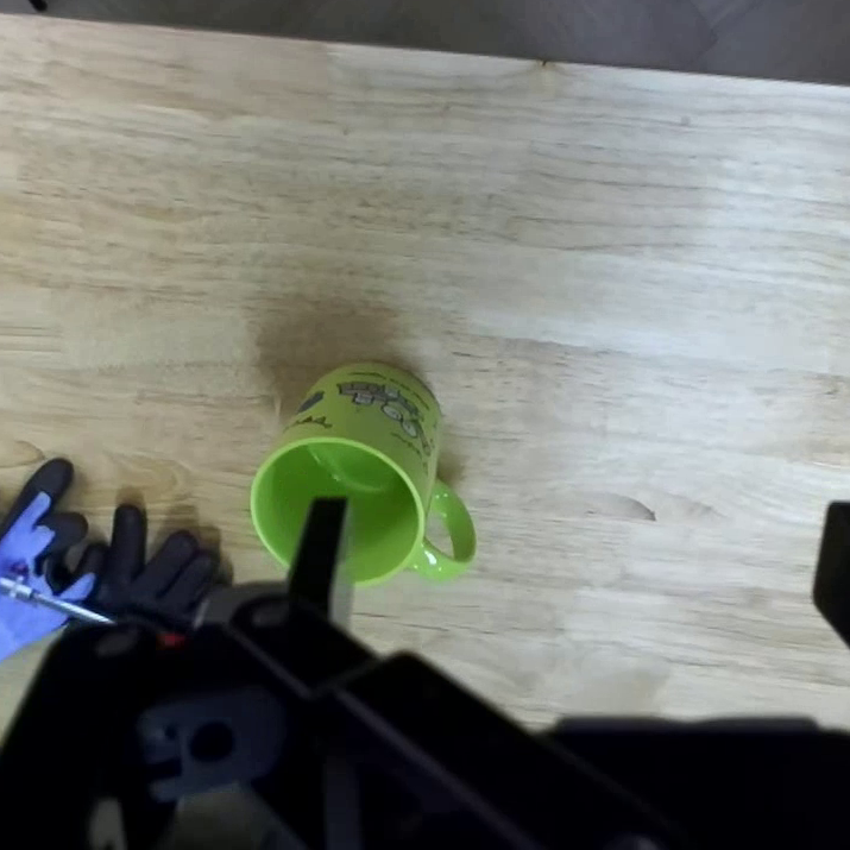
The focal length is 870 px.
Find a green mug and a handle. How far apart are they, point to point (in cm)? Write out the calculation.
Green mug: pixel (340, 465), depth: about 51.1 cm
Handle: pixel (440, 566), depth: about 45.1 cm
Difference across the image: about 7.6 cm
Depth difference = 51.1 - 45.1 = 6.0 cm
Distance = sqrt(difference across the image^2 + depth difference^2) = sqrt(7.6^2 + 6.0^2) = 9.7 cm
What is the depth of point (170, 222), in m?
0.462
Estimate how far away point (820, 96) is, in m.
0.397
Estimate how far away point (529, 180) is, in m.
0.429
